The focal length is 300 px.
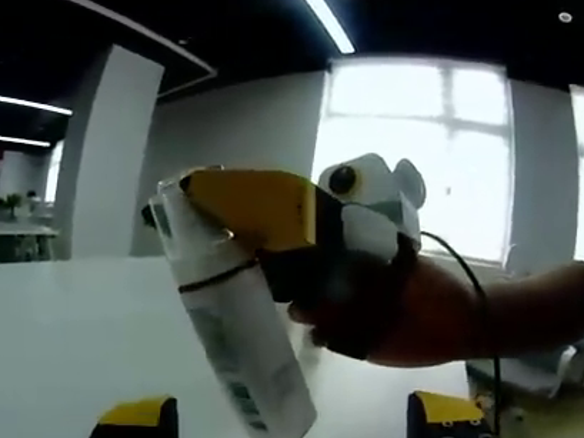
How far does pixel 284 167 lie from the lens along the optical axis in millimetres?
2704

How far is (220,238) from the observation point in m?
0.100

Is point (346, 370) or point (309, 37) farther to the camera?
point (309, 37)

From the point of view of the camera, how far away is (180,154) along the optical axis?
3288mm

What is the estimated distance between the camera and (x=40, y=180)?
379.7cm

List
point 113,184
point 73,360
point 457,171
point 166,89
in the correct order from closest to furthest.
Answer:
point 73,360, point 457,171, point 113,184, point 166,89

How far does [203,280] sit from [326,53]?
307.8cm

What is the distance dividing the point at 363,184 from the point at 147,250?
138.95 inches

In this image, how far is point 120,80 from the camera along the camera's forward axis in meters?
2.351

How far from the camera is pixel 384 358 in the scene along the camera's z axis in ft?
0.626

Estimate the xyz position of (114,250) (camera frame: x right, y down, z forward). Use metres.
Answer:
(-1.683, 0.251, 2.518)

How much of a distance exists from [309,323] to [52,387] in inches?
11.09

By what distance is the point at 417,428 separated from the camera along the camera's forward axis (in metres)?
0.072

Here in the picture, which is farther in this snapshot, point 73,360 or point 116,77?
point 116,77

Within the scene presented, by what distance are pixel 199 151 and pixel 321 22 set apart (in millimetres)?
1895

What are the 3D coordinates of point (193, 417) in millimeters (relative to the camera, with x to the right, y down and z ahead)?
(-95, 185, 230)

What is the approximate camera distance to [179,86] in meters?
3.432

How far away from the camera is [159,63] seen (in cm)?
270.6

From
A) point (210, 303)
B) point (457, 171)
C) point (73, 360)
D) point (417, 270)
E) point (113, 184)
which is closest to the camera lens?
point (210, 303)

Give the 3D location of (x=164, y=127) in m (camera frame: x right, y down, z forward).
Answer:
(-1.591, -1.203, 3.494)

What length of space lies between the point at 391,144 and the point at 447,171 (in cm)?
50.6

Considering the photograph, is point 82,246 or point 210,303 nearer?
point 210,303

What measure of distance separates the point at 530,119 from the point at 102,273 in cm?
296.5
